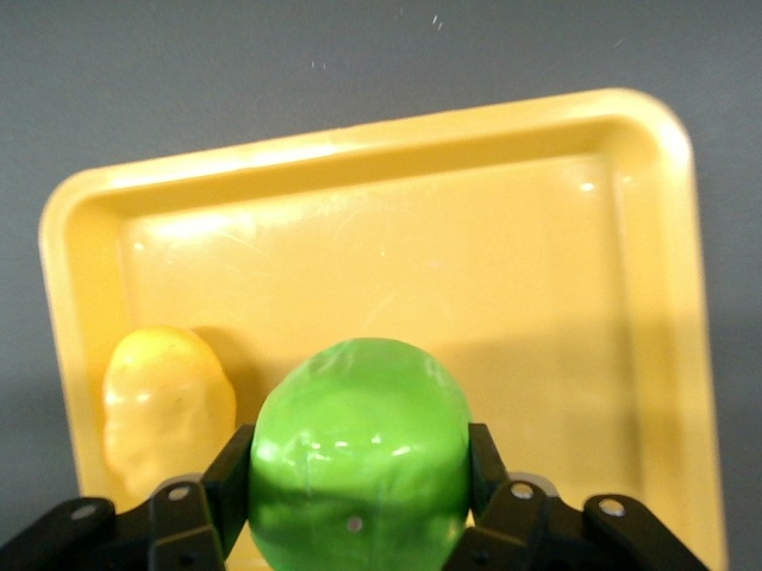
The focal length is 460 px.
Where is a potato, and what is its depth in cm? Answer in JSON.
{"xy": [168, 411], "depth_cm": 21.7}
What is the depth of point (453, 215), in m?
0.254
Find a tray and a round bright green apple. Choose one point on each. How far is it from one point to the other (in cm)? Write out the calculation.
Tray: pixel (393, 167), depth ≈ 24.5 cm
Round bright green apple: pixel (358, 470), depth ≈ 11.4 cm
Offset across the image ≈ 11.0 cm
Depth offset = 24.5 - 11.4 = 13.1 cm
Distance = √(offset across the image² + depth offset²) = √(11.0² + 13.1²) = 17.1 cm
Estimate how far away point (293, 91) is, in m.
0.259
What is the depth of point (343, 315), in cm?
26.2
